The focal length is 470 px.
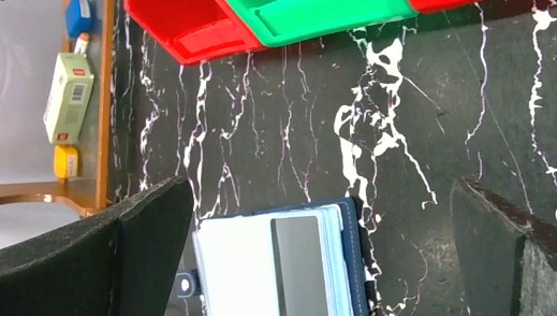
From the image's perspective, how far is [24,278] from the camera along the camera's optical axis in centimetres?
7.8

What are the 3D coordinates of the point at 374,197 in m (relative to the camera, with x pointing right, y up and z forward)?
(0.058, -0.024, 0.279)

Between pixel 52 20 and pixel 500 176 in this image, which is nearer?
pixel 500 176

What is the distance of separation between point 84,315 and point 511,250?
0.09m

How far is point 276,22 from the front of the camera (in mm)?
282

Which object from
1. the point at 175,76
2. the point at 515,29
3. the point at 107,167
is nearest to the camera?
the point at 515,29

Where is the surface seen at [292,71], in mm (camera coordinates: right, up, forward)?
(11, 63, 337)

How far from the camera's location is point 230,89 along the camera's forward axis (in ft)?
1.33

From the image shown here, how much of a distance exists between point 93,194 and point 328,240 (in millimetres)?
419

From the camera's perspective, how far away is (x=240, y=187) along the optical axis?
39.5cm

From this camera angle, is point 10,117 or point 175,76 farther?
point 10,117

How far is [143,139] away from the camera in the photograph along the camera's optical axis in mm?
555

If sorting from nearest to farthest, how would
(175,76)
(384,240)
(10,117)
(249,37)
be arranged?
(384,240), (249,37), (175,76), (10,117)

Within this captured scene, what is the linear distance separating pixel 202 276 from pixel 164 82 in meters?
0.23

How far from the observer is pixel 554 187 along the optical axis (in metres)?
0.19

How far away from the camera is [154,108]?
52.9cm

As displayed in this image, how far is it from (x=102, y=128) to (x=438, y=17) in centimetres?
46.7

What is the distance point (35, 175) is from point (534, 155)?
73.4 cm

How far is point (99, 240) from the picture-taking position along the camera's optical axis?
0.328 feet

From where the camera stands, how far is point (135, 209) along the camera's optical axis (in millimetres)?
119

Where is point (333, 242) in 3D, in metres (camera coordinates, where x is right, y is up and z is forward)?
(0.035, -0.053, 0.294)

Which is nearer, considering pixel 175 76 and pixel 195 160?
pixel 195 160

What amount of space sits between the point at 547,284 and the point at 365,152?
20.8 centimetres
